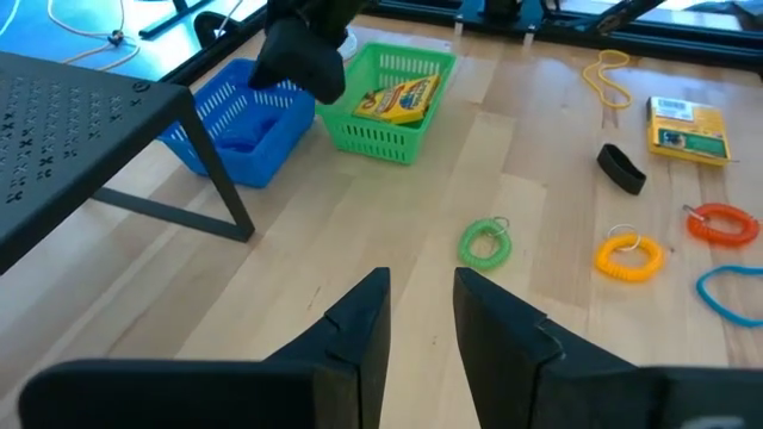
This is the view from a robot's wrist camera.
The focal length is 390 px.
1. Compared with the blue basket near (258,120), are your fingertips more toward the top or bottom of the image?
Bottom.
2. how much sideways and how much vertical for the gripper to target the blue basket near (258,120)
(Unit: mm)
165 millimetres left and 7 millimetres up.
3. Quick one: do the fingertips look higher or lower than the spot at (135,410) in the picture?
Higher.
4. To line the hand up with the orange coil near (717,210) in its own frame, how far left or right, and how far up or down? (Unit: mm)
297 millimetres right and 59 millimetres down.
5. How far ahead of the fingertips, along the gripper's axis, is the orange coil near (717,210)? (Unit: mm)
240 millimetres.
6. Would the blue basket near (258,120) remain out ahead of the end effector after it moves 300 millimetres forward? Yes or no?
Yes.
